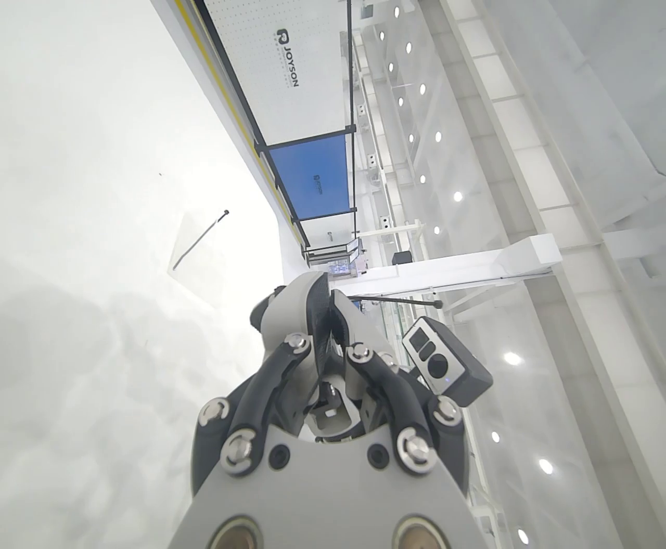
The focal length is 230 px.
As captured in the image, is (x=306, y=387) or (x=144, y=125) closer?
(x=306, y=387)

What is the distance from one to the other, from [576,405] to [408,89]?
5911mm

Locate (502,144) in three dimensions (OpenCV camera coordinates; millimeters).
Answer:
(2578, -1989, 3390)

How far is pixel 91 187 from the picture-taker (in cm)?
17.4

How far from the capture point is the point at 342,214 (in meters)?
2.686

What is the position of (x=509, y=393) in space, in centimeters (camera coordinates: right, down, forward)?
(287.3, 178.2, 363.7)

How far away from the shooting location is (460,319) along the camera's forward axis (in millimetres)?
4580

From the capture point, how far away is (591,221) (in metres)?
2.978

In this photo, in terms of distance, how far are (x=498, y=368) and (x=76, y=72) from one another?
5001 mm

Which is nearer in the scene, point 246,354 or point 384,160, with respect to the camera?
point 246,354

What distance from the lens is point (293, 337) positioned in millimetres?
93

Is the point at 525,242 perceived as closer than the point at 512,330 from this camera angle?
Yes

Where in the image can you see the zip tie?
(396, 300)

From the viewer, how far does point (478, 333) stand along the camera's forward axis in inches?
164.81

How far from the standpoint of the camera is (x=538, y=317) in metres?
3.247

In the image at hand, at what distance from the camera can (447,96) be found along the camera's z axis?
404.2cm

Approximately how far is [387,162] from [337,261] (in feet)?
9.882

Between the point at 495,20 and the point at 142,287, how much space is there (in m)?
6.107
